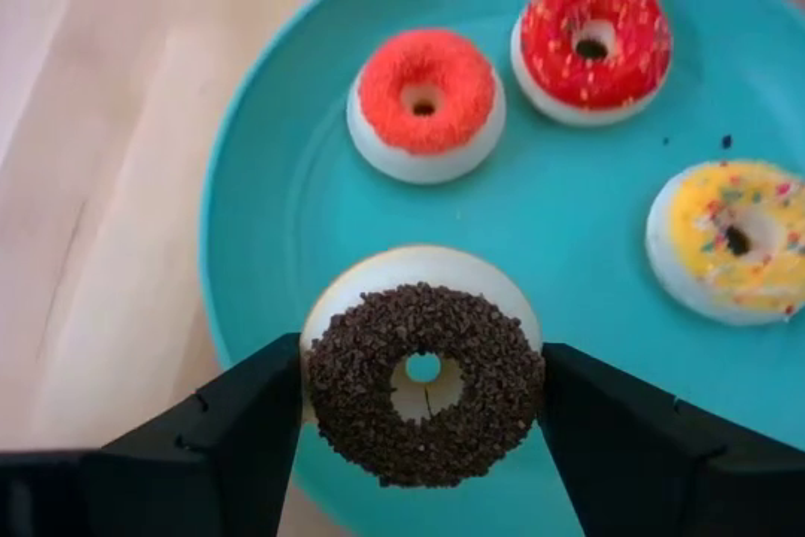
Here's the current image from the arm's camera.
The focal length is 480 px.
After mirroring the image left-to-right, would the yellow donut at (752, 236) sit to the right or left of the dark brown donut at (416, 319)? Left
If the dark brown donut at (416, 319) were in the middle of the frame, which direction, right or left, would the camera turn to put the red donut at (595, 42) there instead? Right
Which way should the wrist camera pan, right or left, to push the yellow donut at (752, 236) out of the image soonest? Left
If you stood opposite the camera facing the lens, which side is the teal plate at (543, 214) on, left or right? Left
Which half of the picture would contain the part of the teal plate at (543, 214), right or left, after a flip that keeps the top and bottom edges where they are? Left
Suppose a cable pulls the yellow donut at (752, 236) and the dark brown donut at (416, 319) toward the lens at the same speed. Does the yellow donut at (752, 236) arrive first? No
